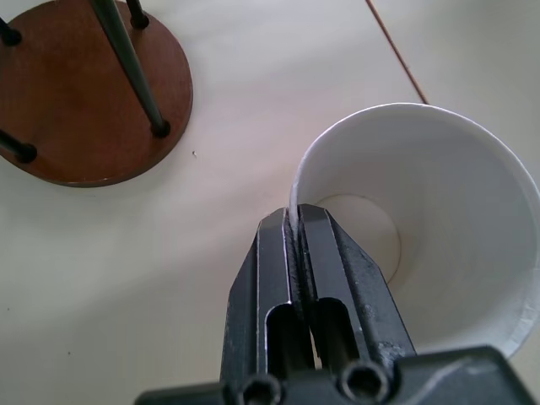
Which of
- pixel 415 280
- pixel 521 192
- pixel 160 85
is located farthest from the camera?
pixel 160 85

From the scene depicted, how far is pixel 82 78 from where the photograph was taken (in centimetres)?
16.3

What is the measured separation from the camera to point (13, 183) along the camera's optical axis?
141mm

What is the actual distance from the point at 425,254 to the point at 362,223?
28 millimetres

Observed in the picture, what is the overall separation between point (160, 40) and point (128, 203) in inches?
3.54

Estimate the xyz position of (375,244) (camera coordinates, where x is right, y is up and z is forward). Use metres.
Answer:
(0.048, -0.018, 0.145)

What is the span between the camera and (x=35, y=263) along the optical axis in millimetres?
138

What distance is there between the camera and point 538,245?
0.089 m

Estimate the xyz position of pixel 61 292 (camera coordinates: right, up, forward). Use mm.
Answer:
(-85, -38, 137)

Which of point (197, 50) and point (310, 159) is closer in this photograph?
point (310, 159)

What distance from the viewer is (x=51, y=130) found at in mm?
155

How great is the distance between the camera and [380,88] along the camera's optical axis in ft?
0.612

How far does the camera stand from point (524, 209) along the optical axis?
88 mm

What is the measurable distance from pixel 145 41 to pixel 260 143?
0.081m

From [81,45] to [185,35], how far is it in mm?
52

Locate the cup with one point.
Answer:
(440, 210)

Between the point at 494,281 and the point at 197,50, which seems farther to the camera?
the point at 197,50

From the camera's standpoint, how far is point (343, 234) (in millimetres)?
76
